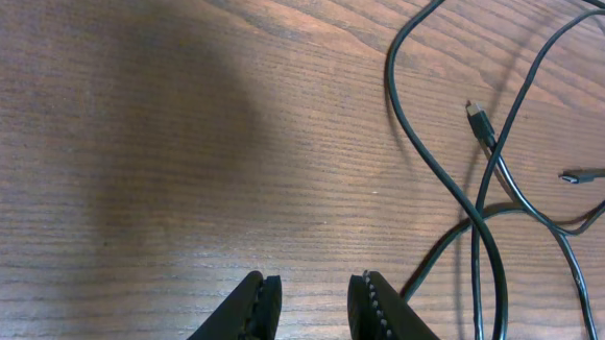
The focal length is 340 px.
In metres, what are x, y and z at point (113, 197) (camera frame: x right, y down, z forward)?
(-0.082, 0.012, 0.149)

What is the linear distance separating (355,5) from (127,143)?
6.06 inches

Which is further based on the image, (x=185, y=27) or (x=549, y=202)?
(x=549, y=202)

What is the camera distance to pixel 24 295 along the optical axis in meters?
0.13

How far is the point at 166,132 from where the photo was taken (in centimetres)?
16.0

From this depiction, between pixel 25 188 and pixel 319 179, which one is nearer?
pixel 25 188

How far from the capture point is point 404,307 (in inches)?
2.84

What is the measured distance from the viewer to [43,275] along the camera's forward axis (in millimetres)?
136

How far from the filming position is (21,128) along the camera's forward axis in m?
0.14

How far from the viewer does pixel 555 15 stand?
292mm

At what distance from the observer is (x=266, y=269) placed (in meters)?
0.17

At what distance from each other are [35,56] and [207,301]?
128 mm

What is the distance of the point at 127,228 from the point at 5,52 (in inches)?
3.39

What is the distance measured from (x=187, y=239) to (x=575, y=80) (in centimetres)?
34.2

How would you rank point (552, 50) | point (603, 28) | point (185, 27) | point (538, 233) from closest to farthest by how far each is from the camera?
1. point (185, 27)
2. point (538, 233)
3. point (552, 50)
4. point (603, 28)

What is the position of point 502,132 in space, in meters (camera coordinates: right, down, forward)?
(0.139, -0.026, 0.229)

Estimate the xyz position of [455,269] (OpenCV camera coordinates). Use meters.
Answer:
(0.098, 0.064, 0.212)

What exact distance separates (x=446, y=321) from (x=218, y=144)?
17.3cm

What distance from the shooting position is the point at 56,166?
143 mm

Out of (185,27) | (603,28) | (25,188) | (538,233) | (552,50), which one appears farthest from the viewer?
(603,28)

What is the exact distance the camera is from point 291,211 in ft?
0.58

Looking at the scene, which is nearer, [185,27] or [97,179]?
[97,179]
